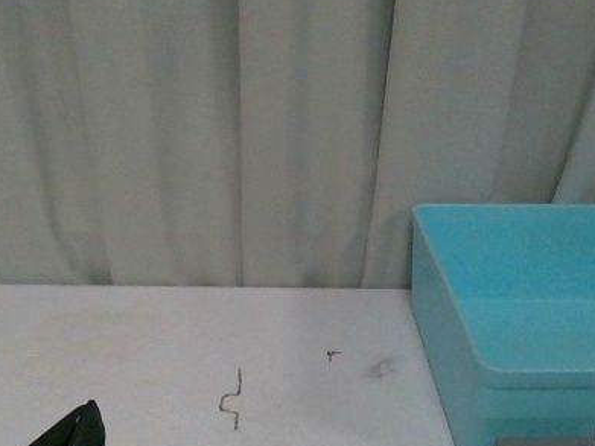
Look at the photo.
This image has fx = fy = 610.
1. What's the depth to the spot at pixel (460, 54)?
Approximately 49.5 cm.
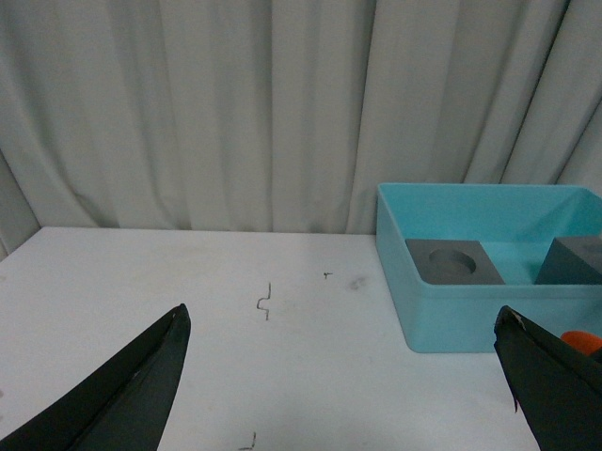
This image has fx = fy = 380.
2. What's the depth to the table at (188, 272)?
Approximately 53.0 cm.
